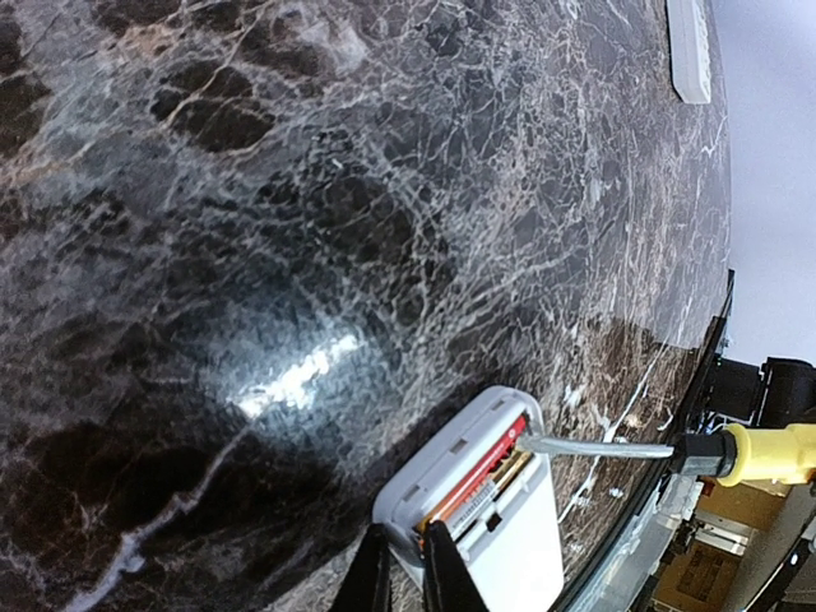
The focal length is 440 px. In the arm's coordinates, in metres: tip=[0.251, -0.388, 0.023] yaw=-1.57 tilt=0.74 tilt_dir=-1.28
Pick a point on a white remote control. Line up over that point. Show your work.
White remote control: pixel (684, 47)
Where the gripper would land: (407, 539)
Error right in the image ≈ 0.226 m
Error up in the image ≈ 0.179 m
Image right, in the arm's axes = (cos(yaw), sin(yaw)) = (cos(-1.57), sin(-1.57)) = (0.001, -1.000)
Image up, in the arm's axes = (-sin(yaw), cos(yaw)) = (1.000, 0.001)
Move = error right × image right + error up × image up = 0.226 × (0.001, -1.000) + 0.179 × (1.000, 0.001) = (0.179, -0.226) m
Goal = tip + move = (0.251, -0.388) + (0.179, -0.226) = (0.430, -0.614) m
Length of the move = √(0.179² + (-0.226)²) = 0.288 m
Already lined up (within 0.02 m)? 0.288 ≥ 0.02, so no
